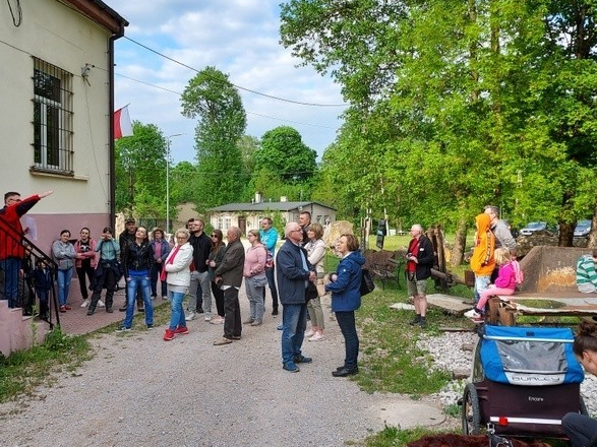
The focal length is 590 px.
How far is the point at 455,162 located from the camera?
46.7 feet

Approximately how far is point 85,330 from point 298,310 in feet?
13.1

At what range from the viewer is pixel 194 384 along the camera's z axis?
664 centimetres

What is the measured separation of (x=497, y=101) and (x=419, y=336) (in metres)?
7.36

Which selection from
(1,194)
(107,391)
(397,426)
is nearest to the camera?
(397,426)

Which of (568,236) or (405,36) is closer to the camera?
(405,36)

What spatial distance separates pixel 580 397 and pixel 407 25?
1291 cm

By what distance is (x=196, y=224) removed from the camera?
405 inches

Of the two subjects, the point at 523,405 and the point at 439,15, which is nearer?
the point at 523,405

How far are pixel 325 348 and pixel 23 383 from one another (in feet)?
12.8

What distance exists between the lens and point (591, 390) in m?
6.25

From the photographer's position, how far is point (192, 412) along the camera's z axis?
5.69 meters

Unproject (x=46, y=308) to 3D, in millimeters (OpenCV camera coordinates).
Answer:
(-3854, 1296, 9066)

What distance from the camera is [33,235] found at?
31.5 ft

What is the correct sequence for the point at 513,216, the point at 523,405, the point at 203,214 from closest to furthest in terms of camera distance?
the point at 523,405, the point at 513,216, the point at 203,214

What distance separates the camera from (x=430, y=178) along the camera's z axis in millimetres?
14688

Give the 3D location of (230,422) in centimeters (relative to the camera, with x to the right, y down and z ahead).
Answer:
(-62, 182, 544)

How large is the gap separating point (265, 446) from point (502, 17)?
40.2 feet

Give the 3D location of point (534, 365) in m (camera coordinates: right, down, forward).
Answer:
(1.74, 1.04, 4.35)

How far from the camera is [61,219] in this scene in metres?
11.0

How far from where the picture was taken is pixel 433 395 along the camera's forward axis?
620 cm

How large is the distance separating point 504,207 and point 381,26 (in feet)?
33.0
